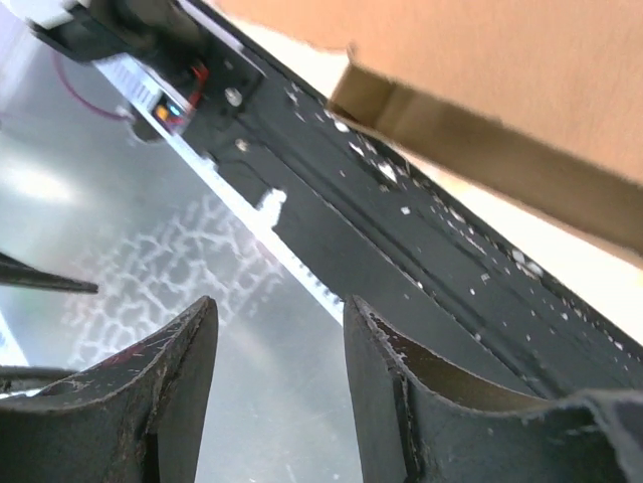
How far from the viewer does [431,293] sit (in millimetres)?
340

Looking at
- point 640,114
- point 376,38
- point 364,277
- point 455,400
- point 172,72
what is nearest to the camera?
point 455,400

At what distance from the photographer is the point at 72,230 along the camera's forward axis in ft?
1.652

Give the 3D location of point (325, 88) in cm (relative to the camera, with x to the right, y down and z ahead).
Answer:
(0.3, -13.9, 39.7)

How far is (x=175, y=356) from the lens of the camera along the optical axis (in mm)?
91

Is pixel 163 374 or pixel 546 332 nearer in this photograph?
pixel 163 374

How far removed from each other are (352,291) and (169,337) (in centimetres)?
26.8

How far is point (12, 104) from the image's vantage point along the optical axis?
0.583m

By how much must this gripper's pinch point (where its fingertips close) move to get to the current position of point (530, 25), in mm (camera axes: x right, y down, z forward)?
(87, -96, 7)

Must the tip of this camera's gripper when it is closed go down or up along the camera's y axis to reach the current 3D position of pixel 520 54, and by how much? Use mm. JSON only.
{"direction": "up", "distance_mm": 86}

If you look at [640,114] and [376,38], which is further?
[376,38]

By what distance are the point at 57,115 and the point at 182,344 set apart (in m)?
0.573

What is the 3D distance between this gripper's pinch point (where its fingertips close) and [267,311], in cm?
24.9

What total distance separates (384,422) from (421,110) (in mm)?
314

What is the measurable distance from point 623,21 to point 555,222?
0.180m

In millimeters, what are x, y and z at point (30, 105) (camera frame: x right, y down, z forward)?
(-399, -187, 565)

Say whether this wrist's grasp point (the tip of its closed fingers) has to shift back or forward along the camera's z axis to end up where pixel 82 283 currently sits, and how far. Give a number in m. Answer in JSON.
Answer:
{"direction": "forward", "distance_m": 0.042}

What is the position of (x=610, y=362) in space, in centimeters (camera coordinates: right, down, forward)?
(18.8, 7.9, 29.4)

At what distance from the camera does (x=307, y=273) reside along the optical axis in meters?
0.379

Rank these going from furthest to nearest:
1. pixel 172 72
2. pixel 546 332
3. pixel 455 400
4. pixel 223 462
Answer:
pixel 172 72 → pixel 223 462 → pixel 546 332 → pixel 455 400

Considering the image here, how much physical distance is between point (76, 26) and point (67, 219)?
0.855 feet

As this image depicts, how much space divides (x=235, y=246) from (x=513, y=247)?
23.8 centimetres

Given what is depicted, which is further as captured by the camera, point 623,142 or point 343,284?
point 343,284

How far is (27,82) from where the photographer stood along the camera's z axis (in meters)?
0.573

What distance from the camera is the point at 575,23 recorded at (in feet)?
0.494

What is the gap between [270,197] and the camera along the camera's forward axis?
0.400m

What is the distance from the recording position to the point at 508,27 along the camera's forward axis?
0.515ft
